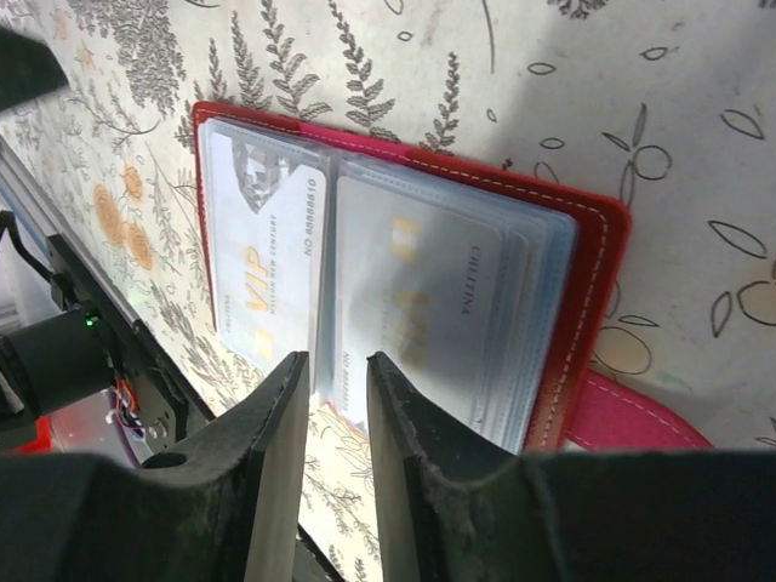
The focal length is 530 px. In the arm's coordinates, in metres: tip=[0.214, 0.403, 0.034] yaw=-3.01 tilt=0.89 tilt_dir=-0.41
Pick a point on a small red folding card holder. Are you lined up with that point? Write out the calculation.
Small red folding card holder: pixel (600, 215)
Spot straight below the gripper: (373, 342)
Error right in the image: about 0.053 m
Error up in the image: about 0.049 m
Image right, in the arm's axes = (cos(yaw), sin(yaw)) = (cos(-3.01), sin(-3.01)) = (-0.991, -0.131)
Image up, in the arm's axes = (-sin(yaw), cos(yaw)) = (0.131, -0.991)
Move = error right * image right + error up * image up = 0.053 * (-0.991, -0.131) + 0.049 * (0.131, -0.991) = (-0.046, -0.056) m
Goal = tip + move = (0.214, 0.403) + (-0.046, -0.056) = (0.168, 0.347) m
Distance to move = sqrt((-0.046)^2 + (-0.056)^2) = 0.072 m
Lined up (within 0.02 m)? 0.072 >= 0.02, so no
